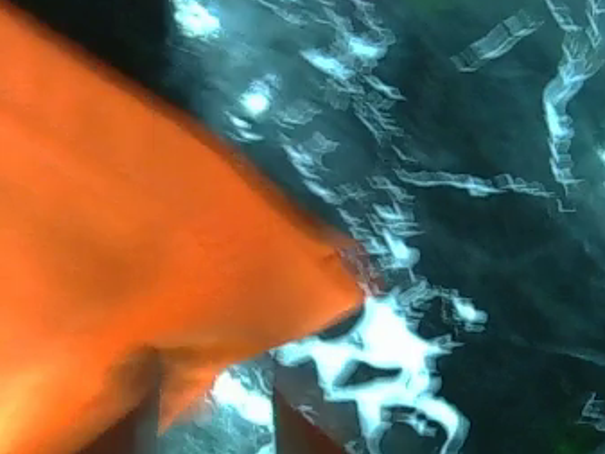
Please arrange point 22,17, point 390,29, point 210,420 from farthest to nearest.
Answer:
point 210,420, point 390,29, point 22,17

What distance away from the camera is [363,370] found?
16.9cm

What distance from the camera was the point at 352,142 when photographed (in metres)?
0.136

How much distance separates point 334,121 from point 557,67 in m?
0.045

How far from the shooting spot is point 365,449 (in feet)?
0.606

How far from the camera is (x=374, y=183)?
0.143 meters

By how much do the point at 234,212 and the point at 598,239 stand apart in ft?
0.295

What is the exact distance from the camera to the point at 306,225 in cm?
14.3

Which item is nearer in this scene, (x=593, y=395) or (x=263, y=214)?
(x=263, y=214)

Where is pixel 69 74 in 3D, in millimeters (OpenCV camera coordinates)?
(-38, -25, 112)

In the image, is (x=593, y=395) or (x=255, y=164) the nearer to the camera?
(x=255, y=164)

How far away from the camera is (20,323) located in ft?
0.429

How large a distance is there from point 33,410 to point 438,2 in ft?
0.370

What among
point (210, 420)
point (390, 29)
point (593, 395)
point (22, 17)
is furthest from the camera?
point (593, 395)

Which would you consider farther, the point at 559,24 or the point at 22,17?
the point at 559,24

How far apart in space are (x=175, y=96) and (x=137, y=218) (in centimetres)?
2.4

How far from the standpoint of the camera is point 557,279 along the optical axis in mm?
174

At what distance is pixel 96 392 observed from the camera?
0.145 metres

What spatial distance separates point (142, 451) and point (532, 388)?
0.134m

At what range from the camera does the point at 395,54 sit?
130 mm

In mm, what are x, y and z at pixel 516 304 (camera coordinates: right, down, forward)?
(50, 19, 174)

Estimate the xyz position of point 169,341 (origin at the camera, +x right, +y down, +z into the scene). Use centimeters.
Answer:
(-2.8, 2.4, 14.4)
